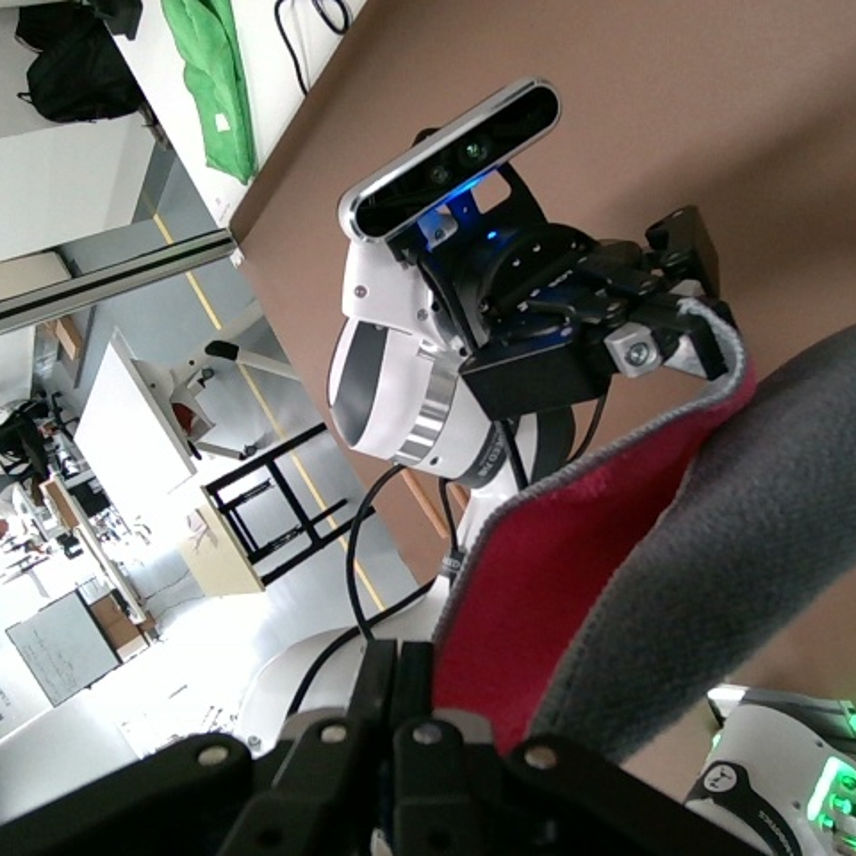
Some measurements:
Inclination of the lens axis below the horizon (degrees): 32°
